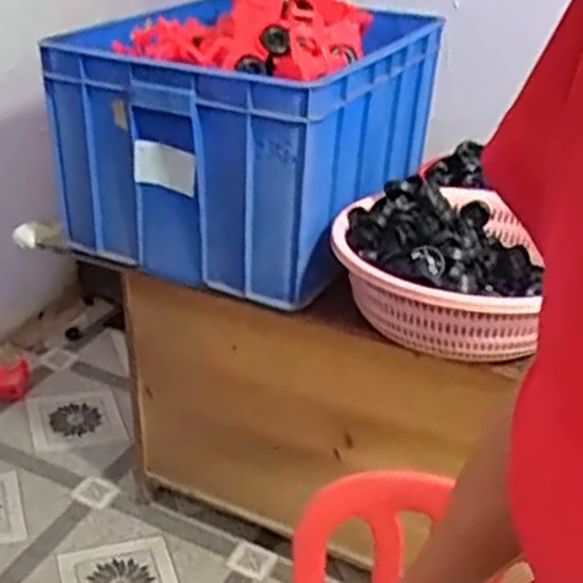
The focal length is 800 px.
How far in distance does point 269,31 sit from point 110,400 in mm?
1093

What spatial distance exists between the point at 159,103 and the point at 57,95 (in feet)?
0.616

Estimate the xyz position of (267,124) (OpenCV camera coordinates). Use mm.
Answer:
(-34, -231, 1125)

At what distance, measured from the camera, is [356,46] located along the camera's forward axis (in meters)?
1.416

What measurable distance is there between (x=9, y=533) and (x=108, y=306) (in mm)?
875

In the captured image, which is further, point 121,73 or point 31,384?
point 31,384

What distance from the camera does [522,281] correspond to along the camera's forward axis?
121.2 centimetres

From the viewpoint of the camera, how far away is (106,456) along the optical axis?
1.843 m

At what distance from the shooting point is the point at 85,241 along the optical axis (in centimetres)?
136.3

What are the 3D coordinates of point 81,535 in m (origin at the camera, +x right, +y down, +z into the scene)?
(-0.439, 0.512, 1.626)

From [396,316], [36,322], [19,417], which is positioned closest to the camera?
[396,316]

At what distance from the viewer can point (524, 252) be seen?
1278 mm

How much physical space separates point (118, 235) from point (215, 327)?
0.759ft

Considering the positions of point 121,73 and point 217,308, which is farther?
point 217,308

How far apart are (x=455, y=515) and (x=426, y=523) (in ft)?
1.508

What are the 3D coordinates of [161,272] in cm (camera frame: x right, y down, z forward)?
(-21.7, -3.2, 133.2)

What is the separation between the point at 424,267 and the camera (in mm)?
1116

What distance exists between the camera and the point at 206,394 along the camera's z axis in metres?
1.513

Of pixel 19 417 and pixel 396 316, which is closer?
pixel 396 316

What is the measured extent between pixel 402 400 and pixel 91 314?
4.048 feet

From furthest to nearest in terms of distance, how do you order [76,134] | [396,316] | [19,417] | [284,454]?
[19,417]
[284,454]
[76,134]
[396,316]

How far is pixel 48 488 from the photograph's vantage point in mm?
1729

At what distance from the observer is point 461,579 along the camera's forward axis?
1.782 ft
